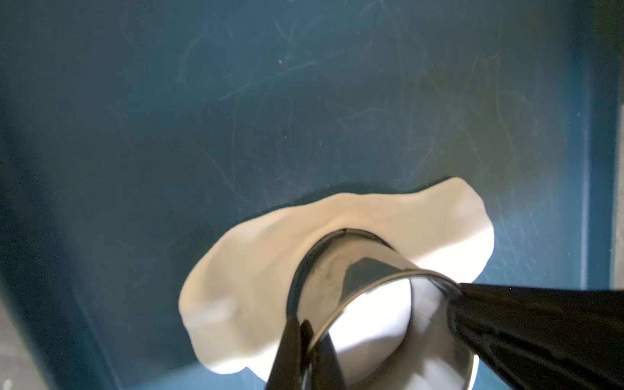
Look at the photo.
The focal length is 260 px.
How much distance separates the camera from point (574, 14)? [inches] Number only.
5.3

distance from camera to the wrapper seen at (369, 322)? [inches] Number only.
5.0

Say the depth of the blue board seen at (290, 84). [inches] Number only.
4.2

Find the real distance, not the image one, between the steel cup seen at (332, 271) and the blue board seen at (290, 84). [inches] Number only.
3.0

